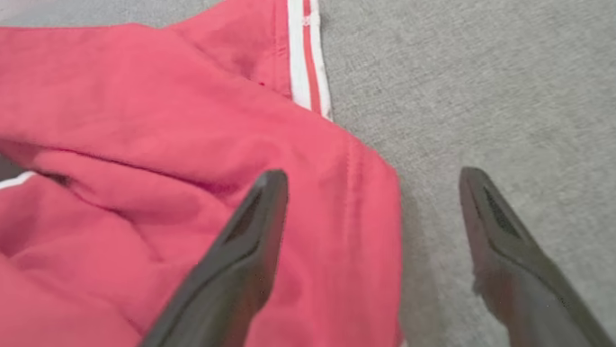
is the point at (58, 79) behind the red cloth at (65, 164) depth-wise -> Yes.
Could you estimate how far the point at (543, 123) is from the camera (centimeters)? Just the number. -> 14.6
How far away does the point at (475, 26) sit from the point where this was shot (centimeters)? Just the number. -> 17.7
